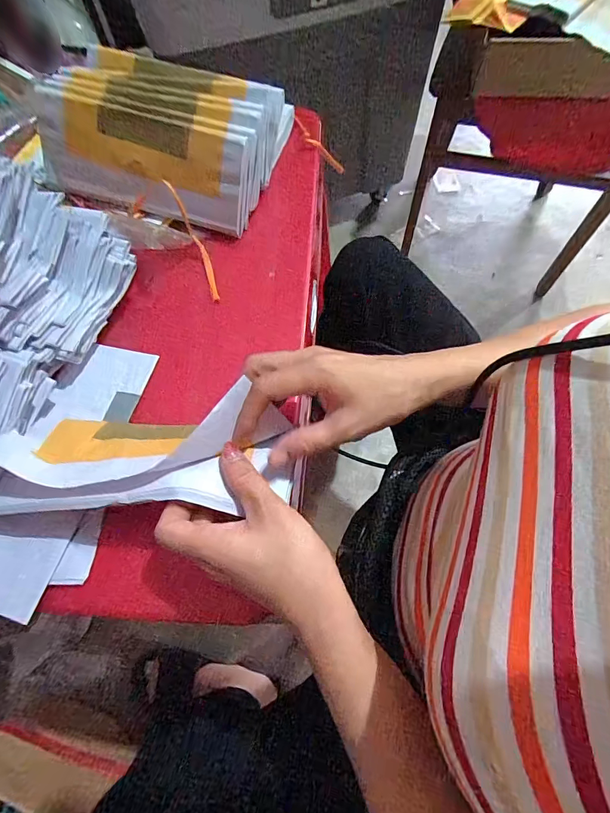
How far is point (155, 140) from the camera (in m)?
0.400
